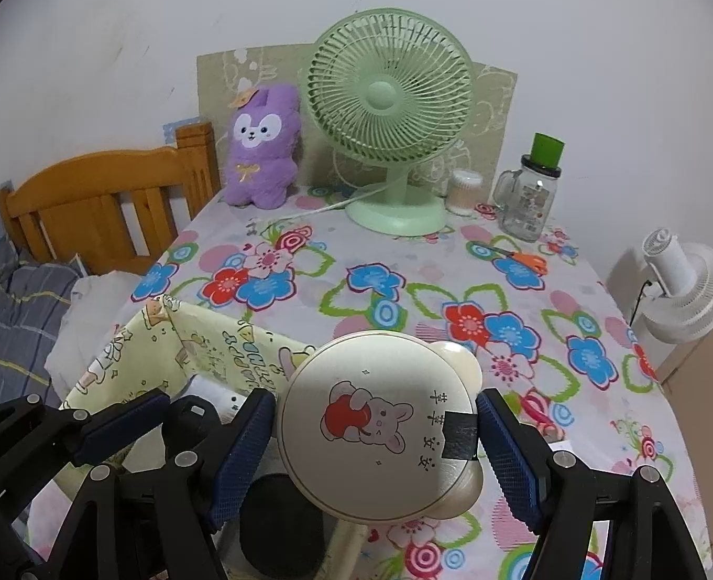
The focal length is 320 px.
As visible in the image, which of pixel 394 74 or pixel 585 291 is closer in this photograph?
pixel 394 74

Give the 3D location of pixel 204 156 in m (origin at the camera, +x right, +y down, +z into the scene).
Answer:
(-0.292, -0.259, 0.533)

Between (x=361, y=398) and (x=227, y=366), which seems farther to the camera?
(x=227, y=366)

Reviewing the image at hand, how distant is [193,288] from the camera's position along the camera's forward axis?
1.211 feet

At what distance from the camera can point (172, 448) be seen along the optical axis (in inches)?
4.57

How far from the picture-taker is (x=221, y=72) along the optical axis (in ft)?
1.528

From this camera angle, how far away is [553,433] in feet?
0.749

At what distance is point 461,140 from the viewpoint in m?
0.539

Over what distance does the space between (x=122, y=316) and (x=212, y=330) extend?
228 millimetres

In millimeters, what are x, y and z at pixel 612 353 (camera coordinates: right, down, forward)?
(326, 76, 311)

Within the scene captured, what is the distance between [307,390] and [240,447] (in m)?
0.037

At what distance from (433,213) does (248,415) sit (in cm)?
46.7

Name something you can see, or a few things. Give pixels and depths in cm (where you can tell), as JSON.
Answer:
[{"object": "cream round case", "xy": [378, 422], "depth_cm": 10.5}, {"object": "white fan", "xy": [687, 286]}, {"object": "flower-patterned tablecloth", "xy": [420, 286], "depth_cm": 38.9}]

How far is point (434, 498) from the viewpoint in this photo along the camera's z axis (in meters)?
0.089

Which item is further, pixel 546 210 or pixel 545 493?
pixel 546 210

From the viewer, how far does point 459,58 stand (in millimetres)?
282

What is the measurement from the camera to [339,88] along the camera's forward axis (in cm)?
33.6

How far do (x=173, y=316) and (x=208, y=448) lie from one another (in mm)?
173
